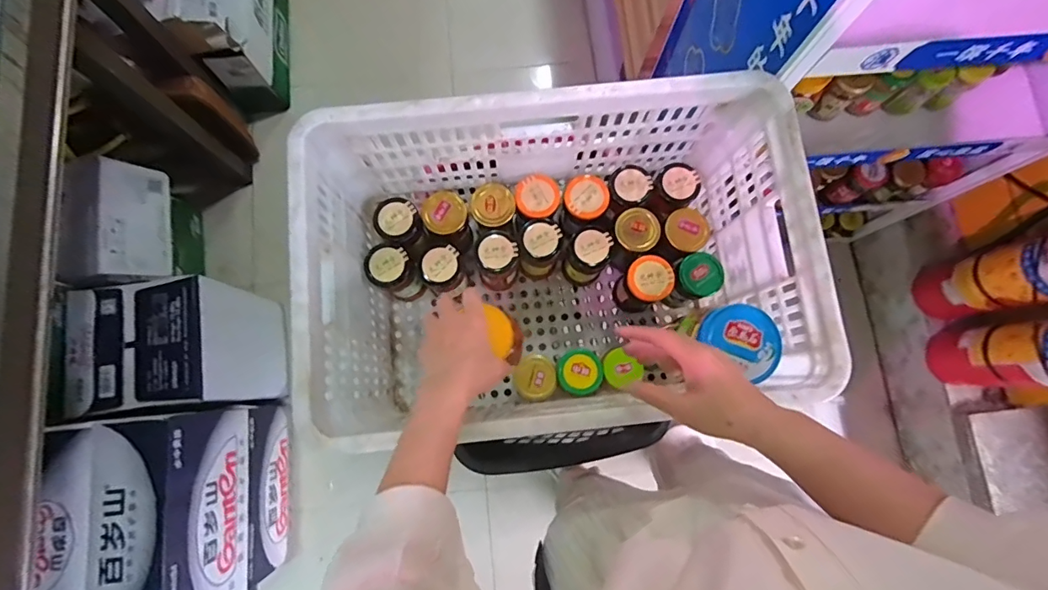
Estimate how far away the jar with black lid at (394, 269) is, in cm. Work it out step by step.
Edge pixels: (378, 244), (411, 301)
Real size ≈ 10.2 cm
Apparent size = √((411 - 378)² + (301 - 244)²) = 66 px
Focal length ≈ 480 px
Distance from the camera = focal length × real size / apparent size = 480 × 10.2 / 66 = 74.2 cm
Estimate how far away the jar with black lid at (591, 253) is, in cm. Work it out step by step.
Edge pixels: (587, 227), (587, 285)
Real size ≈ 8.9 cm
Apparent size = 285 - 227 = 58 px
Distance from the camera = focal length × real size / apparent size = 480 × 8.9 / 58 = 73.7 cm
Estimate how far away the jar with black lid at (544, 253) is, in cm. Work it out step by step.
Edge pixels: (541, 219), (541, 279)
Real size ≈ 9.3 cm
Apparent size = 279 - 219 = 60 px
Distance from the camera = focal length × real size / apparent size = 480 × 9.3 / 60 = 74.4 cm
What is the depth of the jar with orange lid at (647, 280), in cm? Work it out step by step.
Edge pixels: (615, 283), (675, 283)
Real size ≈ 9.2 cm
Apparent size = 675 - 615 = 60 px
Distance from the camera = focal length × real size / apparent size = 480 × 9.2 / 60 = 73.6 cm
